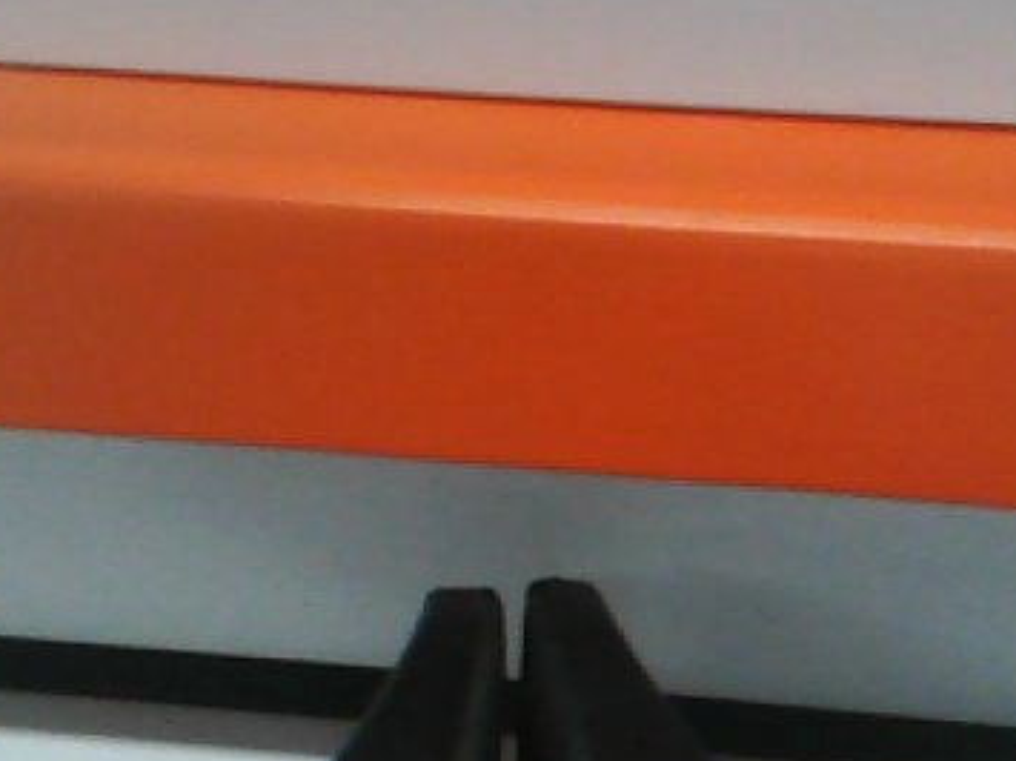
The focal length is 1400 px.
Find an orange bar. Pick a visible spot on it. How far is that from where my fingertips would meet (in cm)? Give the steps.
Where the fingertips would meet: at (516, 697), depth ~ 12.0 cm
Orange bar: at (971, 313), depth ~ 10.7 cm
Ahead = object depth - fingertip depth = 10.7 - 12.0 = -1.3 cm
Right of the fingertips ~ 3.4 cm
Down from the fingertips ~ -3.3 cm
Distance = sqrt(ahead**2 + right**2 + down**2) = sqrt((-1.3)**2 + 3.4**2 + (-3.3)**2) = 4.9 cm
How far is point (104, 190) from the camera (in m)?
0.110
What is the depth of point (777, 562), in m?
0.135
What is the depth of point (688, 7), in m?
0.116
